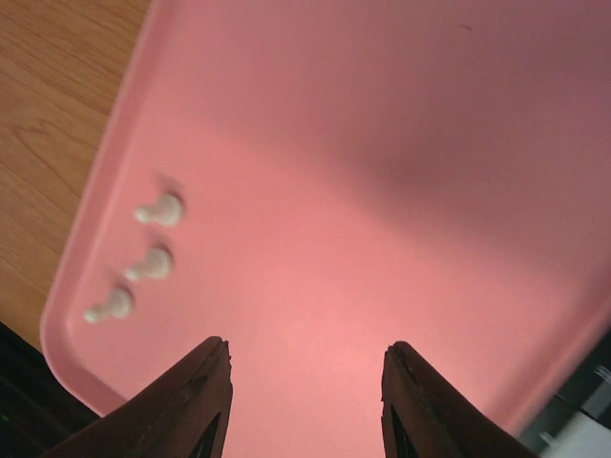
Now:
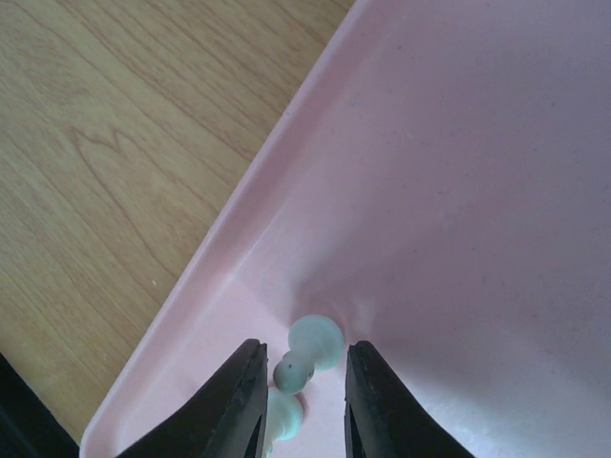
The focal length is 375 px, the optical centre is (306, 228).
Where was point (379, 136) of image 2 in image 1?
[176, 92]
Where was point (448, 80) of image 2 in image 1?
[199, 59]
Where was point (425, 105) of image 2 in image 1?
[192, 72]
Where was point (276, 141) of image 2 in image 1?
[124, 101]
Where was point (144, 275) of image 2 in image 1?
[71, 208]
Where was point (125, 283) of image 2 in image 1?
[60, 218]
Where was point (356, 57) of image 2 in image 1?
[157, 55]
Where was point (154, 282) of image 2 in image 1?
[78, 211]
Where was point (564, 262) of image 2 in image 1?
[265, 133]
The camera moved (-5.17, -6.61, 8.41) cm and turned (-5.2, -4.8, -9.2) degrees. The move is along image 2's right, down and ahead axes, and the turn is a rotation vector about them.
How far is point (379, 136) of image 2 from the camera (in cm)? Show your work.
In image 1: (176, 92)
Lens distortion: small
Without the rotation = (176, 92) rotated by (5.2, 4.8, 9.2) degrees = (232, 39)
Shift in x = 232 − 379 = -147 px
Pixels from centre = 232 − 306 = -74 px
Depth = (focal length × move right − pixels from centre × move ahead) ÷ shift = (375 × (-5.17) − (-74) × 8.41) ÷ (-147) = (-1938.75 − (-622.34)) ÷ (-147) = -1316.41 ÷ (-147) = 9.0 cm
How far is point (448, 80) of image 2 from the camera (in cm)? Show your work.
In image 1: (199, 59)
Lens distortion: small
Without the rotation = (199, 59) rotated by (5.2, 4.8, 9.2) degrees = (260, 7)
Shift in x = 260 − 448 = -188 px
Pixels from centre = 260 − 306 = -46 px
Depth = (focal length × move right − pixels from centre × move ahead) ÷ shift = (375 × (-5.17) − (-46) × 8.41) ÷ (-188) = (-1938.75 − (-386.86)) ÷ (-188) = -1551.89 ÷ (-188) = 8.3 cm
